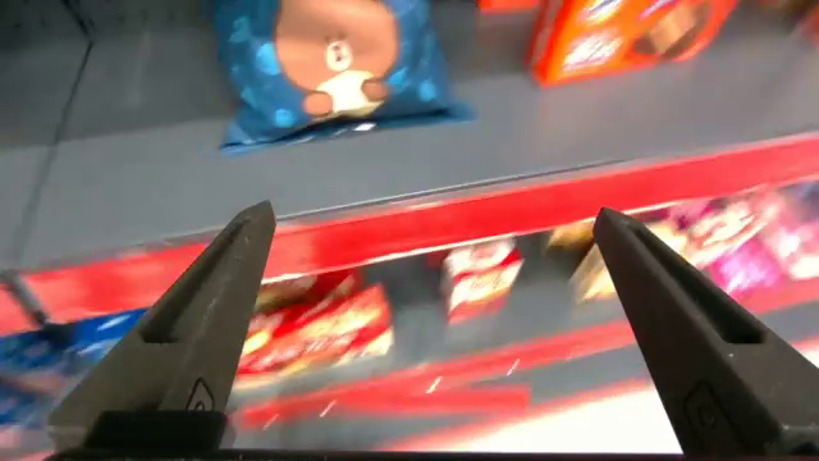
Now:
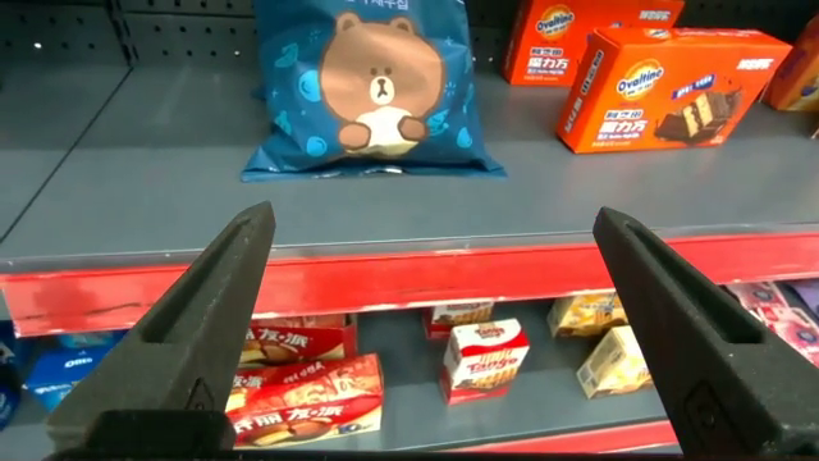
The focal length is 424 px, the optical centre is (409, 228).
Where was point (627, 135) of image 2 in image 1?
[596, 60]
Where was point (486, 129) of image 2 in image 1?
[454, 71]
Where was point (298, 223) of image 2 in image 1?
[279, 194]
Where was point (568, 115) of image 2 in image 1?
[536, 47]
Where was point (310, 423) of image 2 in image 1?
[324, 354]
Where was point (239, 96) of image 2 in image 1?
[205, 61]
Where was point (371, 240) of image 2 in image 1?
[348, 202]
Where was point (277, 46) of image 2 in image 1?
[228, 20]
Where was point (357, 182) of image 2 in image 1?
[330, 144]
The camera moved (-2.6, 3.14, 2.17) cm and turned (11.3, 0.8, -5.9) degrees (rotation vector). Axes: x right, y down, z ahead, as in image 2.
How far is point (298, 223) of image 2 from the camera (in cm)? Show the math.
In image 1: (279, 194)
Lens distortion: small
With the camera's turn undone = (279, 194) rotated by (-11.3, -0.8, 5.9) degrees = (272, 264)
Disparity in y = 264 - 223 = 41 px
Pixels from centre = 264 - 228 = 36 px
Depth = (focal length × move down - pixels from centre × move ahead) / disparity = (424 × 3.14 - 36 × 2.17) / 41 = (1331.36 - 78.12) / 41 = 1253.24 / 41 = 30.6 cm
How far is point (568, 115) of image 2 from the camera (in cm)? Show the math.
In image 1: (536, 47)
Lens distortion: small
With the camera's turn undone = (536, 47) rotated by (-11.3, -0.8, 5.9) degrees = (535, 152)
Disparity in y = 152 - 115 = 37 px
Pixels from centre = 152 - 228 = -76 px
Depth = (focal length × move down - pixels from centre × move ahead) / disparity = (424 × 3.14 - (-76) × 2.17) / 37 = (1331.36 - (-164.92)) / 37 = 1496.28 / 37 = 40.4 cm
